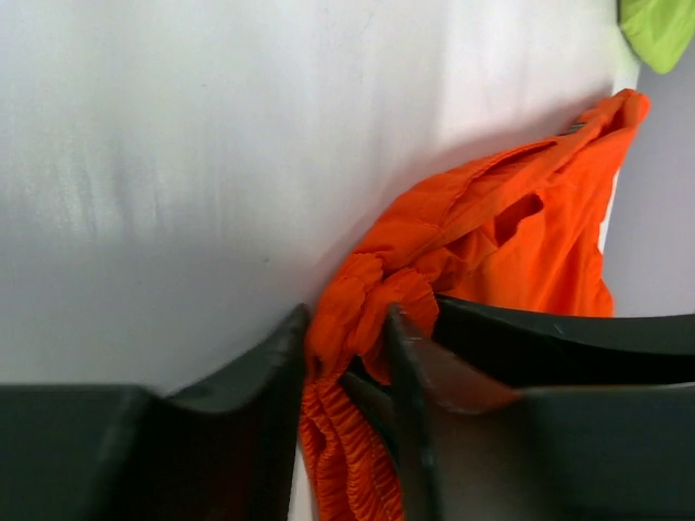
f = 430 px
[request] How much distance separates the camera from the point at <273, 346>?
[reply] About 10.4 centimetres.
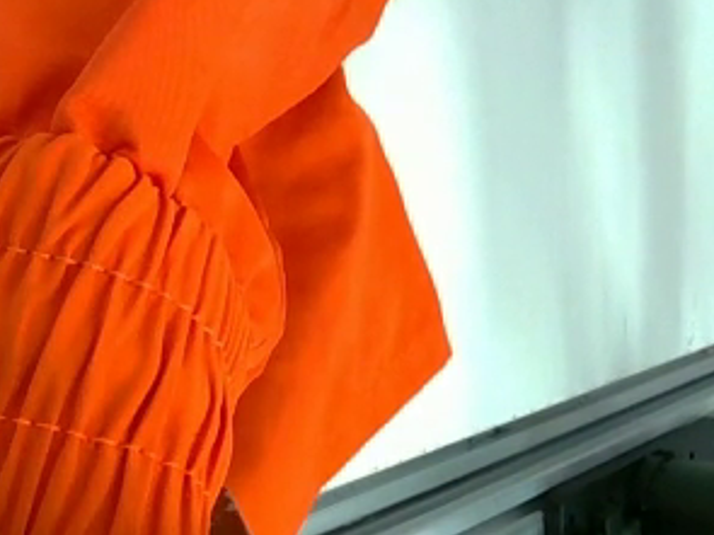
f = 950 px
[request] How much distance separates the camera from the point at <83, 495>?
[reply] About 9.9 centimetres.
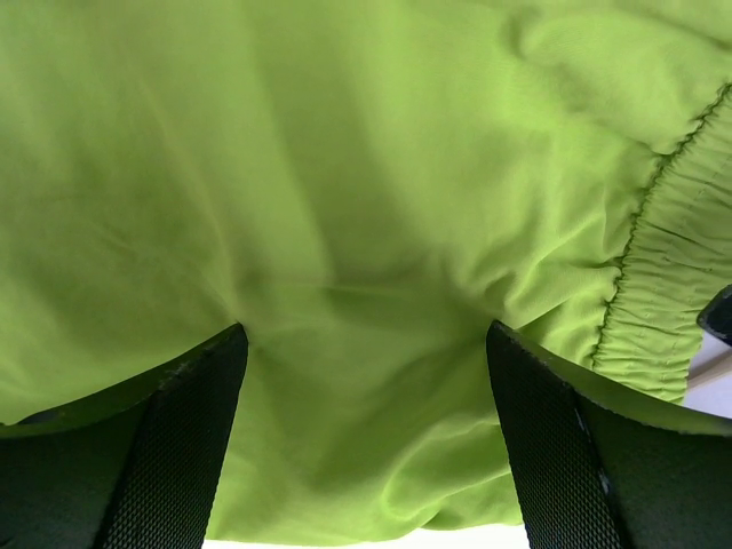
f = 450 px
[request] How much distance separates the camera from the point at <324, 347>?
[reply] About 15.0 centimetres.
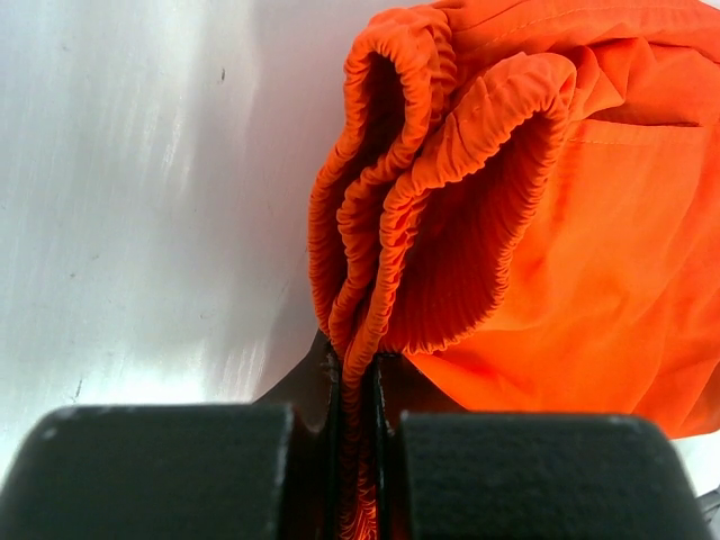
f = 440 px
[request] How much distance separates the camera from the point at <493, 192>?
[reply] About 10.7 centimetres.
